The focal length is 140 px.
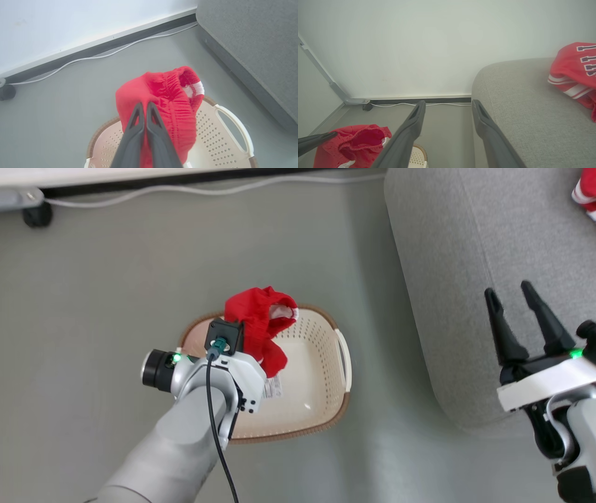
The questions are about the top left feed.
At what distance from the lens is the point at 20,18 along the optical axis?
0.42 m

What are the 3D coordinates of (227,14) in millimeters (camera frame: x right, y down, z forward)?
(217, -192, 401)

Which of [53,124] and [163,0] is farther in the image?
[163,0]

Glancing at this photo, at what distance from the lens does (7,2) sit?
1.243 feet

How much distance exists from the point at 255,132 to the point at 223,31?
31.8cm

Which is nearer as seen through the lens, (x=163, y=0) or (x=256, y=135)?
(x=256, y=135)

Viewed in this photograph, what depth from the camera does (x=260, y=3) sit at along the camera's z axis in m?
0.31

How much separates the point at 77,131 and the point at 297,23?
607mm

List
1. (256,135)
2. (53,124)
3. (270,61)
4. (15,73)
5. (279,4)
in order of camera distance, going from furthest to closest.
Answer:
(15,73), (53,124), (256,135), (270,61), (279,4)

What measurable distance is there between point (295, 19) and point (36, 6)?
63.8 cm

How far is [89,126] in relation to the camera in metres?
0.45

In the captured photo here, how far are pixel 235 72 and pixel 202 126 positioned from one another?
0.23 meters

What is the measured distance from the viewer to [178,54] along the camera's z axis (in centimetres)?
60.3

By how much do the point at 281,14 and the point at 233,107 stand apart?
0.28 m

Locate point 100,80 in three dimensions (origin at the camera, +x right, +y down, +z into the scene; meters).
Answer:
(-0.187, -0.015, 0.554)

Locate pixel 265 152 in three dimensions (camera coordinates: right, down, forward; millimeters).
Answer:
(331, 192, 372)

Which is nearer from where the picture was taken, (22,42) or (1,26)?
(1,26)

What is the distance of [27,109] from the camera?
503 millimetres

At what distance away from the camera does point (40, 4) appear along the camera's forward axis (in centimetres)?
42.2

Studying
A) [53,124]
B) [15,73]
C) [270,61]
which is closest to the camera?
[270,61]

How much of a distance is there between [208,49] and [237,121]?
16.57 inches

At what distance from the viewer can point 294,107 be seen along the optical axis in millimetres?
300

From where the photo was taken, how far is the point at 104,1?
0.49 meters
